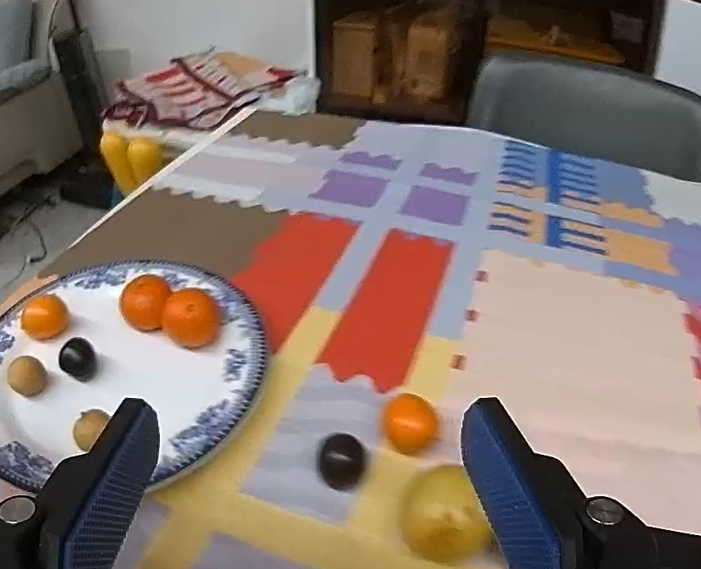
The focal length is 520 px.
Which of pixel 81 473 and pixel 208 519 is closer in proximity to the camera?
pixel 81 473

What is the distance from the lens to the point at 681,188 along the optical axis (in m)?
0.57

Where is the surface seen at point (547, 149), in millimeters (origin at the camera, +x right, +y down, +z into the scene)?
(258, -172, 630)

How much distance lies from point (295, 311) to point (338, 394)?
0.09 meters

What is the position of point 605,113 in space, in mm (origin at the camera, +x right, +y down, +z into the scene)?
(356, -231, 632)

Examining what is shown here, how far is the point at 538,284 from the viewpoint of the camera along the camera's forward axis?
0.41m

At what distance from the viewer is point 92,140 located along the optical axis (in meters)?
1.86

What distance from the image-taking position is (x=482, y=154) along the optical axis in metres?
0.61

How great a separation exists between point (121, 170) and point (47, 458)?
3.870 ft

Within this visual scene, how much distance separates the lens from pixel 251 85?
1445mm

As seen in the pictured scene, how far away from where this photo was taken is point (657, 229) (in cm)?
49.0

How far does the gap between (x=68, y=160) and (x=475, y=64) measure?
1.79 meters

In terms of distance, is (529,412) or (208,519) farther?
(529,412)

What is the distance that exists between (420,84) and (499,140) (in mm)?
774

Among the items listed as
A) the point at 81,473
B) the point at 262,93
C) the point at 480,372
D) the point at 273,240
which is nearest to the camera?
the point at 81,473

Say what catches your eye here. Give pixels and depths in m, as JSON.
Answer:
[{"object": "yellow fruit", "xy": [443, 515], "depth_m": 0.214}, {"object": "blue-rimmed plate", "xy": [248, 350], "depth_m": 0.333}]

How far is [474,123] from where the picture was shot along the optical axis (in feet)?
2.26

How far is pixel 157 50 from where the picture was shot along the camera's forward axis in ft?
5.69
